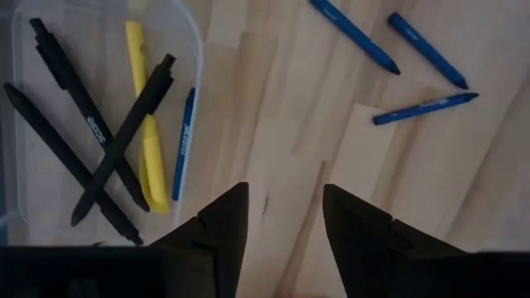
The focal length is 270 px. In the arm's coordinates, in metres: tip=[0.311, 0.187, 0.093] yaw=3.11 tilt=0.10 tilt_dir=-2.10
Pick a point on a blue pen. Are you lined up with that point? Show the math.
Blue pen: pixel (398, 23)
Where the gripper would land: (273, 141)
Gap right in the image ≈ 0.090 m
Gap up in the image ≈ 0.086 m
Image right, in the arm's axes = (cos(yaw), sin(yaw)) = (cos(3.11), sin(3.11)) = (-1.000, 0.032)
Image up, in the arm's axes = (-sin(yaw), cos(yaw)) = (-0.032, -1.000)
Move = gap right × image right + gap up × image up = 0.090 × (-1.000, 0.032) + 0.086 × (-0.032, -1.000) = (-0.093, -0.083) m
Goal = tip + move = (0.311, 0.187) + (-0.093, -0.083) = (0.218, 0.104) m
Length of the move = √((-0.093)² + (-0.083)²) = 0.125 m
Lined up (within 0.02 m)? 0.125 ≥ 0.02, so no
